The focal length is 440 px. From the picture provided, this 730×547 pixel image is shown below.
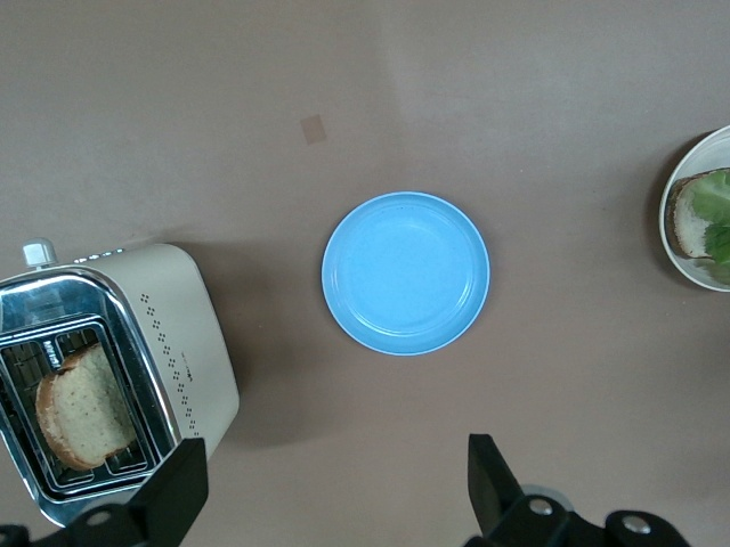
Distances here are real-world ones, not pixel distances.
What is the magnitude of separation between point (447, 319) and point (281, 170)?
27.1 centimetres

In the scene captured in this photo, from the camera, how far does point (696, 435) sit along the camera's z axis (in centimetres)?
59.1

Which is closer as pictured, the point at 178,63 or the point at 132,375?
the point at 132,375

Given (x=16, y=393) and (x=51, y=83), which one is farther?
(x=51, y=83)

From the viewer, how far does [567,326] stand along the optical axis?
561 millimetres

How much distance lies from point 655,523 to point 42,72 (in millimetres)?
662

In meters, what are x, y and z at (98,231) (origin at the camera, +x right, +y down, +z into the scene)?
(-0.332, -0.057, 0.539)

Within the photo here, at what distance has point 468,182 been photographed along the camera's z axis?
1.723 feet

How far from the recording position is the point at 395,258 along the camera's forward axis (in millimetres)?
538

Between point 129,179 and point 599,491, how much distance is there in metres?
0.741

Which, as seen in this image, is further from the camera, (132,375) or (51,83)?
(51,83)

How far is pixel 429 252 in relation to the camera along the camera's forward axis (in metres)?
0.536

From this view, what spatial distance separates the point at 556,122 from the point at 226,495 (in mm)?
649

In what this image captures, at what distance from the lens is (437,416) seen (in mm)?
588

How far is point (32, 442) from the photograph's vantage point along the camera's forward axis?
398mm

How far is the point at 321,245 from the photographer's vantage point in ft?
1.779

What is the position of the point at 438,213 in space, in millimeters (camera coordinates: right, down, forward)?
(82, -76, 521)
